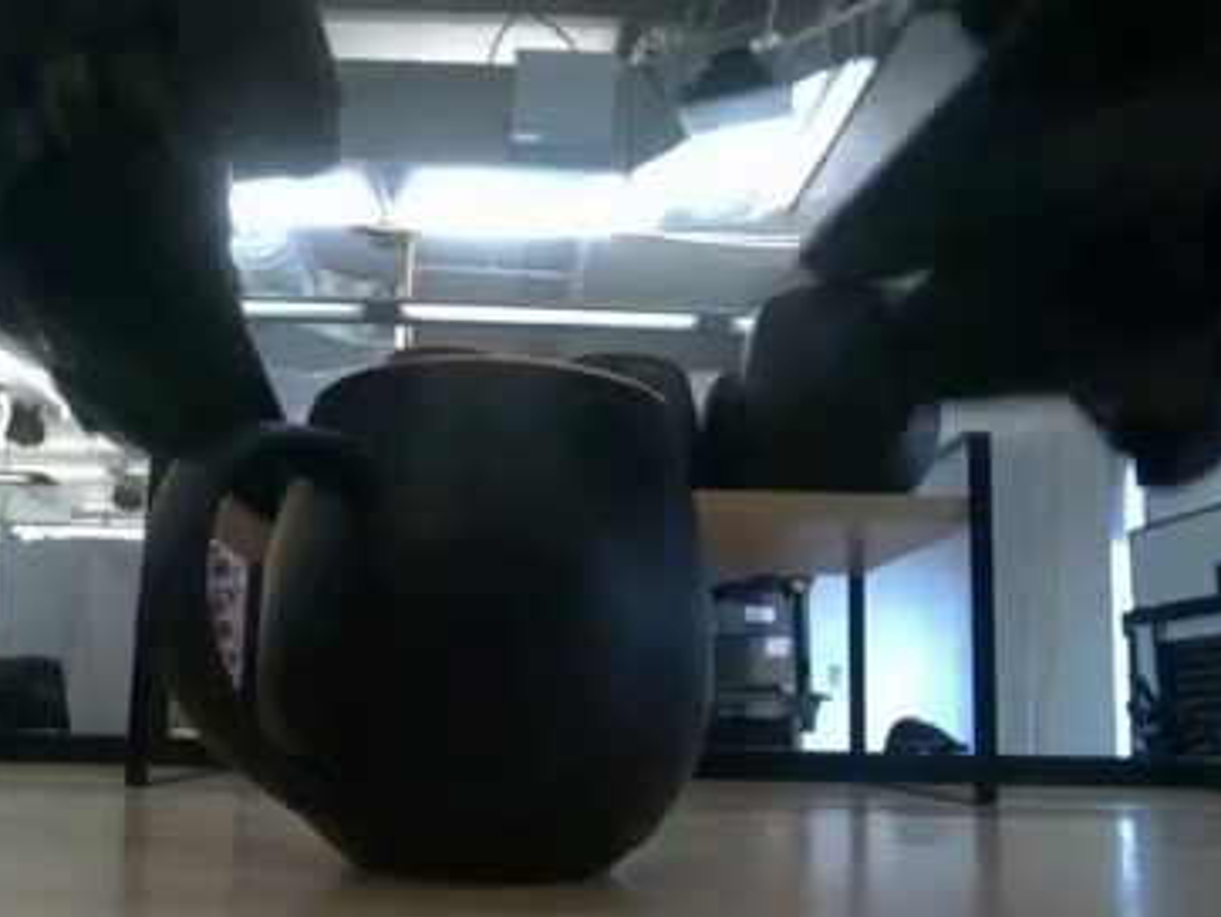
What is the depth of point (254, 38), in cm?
28.7
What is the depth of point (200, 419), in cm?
27.0
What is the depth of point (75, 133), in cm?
24.0
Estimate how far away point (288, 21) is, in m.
0.29
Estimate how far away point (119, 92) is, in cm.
27.3
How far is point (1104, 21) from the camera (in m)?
0.18
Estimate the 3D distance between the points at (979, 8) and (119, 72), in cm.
20.7
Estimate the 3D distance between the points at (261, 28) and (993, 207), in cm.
20.0
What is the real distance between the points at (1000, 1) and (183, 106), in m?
0.20
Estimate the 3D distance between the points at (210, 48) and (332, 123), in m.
0.04
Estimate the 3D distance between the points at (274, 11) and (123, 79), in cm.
4.6
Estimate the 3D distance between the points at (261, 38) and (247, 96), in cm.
1.5
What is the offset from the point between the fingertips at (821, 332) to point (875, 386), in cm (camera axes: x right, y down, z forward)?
1.3, 0.8, 0.9
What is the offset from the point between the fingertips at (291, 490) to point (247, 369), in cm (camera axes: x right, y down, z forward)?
-0.7, -2.8, -1.9
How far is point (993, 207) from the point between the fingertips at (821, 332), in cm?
3.7
